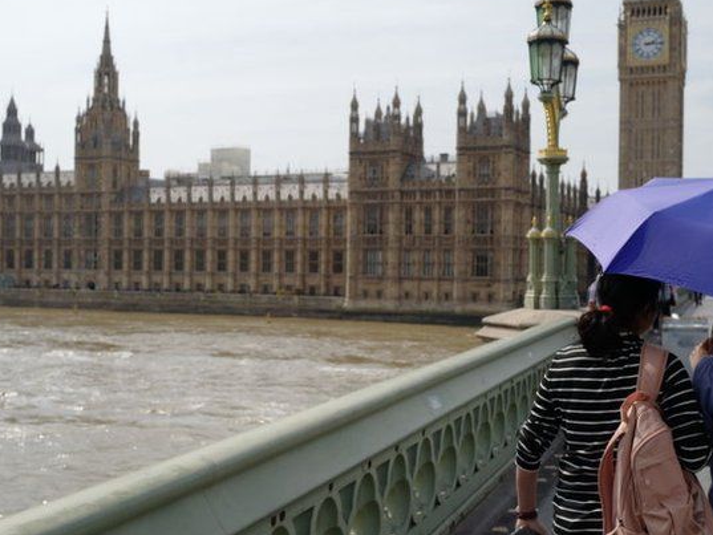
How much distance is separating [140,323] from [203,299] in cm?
1314

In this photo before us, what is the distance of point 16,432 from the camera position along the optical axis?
735 inches

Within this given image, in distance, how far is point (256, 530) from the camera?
3639mm

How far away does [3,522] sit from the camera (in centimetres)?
256

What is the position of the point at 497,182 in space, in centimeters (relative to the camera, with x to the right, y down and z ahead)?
(991, -598, 6980)

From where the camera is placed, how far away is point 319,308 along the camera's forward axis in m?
69.2

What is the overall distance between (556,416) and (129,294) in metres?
74.2

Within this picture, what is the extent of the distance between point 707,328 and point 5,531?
14.2m

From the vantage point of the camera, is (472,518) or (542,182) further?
(542,182)

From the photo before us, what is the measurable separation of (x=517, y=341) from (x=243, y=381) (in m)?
19.6

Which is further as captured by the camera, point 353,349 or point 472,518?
point 353,349

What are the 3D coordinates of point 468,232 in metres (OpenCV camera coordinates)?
(7.95, -2.46, 70.67)

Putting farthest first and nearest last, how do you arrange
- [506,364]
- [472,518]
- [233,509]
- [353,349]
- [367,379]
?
[353,349] → [367,379] → [506,364] → [472,518] → [233,509]

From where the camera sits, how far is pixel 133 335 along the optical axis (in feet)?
158

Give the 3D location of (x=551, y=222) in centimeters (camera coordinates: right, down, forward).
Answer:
(330, -76, 1675)

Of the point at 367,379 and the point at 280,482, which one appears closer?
the point at 280,482

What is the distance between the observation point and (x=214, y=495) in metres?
3.33

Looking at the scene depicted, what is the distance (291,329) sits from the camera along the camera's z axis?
5527 centimetres

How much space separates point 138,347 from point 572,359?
38045 millimetres

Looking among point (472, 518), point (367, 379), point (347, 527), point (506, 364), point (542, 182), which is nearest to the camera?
point (347, 527)

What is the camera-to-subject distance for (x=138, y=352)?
1482 inches

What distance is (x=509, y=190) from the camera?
69177 millimetres

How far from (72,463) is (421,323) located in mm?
51732
